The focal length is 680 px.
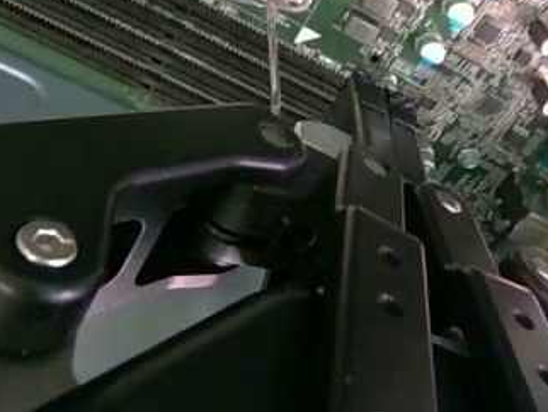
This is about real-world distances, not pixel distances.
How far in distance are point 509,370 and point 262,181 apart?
46 mm

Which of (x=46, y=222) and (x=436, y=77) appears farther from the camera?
(x=436, y=77)

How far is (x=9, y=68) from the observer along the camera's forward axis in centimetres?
22.1

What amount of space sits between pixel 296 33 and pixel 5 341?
161 mm

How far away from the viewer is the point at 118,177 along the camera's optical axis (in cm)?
8.7

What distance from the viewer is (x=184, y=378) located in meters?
0.070

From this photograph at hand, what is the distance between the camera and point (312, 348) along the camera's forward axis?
0.080m

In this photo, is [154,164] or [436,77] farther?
[436,77]

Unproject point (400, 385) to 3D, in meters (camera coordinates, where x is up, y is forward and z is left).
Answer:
(-0.019, 0.071, -0.013)

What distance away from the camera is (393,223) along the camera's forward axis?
4.02 inches

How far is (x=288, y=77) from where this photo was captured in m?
0.221

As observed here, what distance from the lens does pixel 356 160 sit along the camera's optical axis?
0.382 feet

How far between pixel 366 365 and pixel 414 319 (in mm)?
13

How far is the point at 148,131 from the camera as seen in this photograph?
98 millimetres

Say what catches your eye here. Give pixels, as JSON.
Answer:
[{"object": "thin wire socket lever", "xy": [273, 48]}]

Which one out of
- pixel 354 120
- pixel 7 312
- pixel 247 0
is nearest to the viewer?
pixel 7 312

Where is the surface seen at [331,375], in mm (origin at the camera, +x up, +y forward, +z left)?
(-17, 70, -6)

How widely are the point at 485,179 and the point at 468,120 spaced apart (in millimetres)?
27
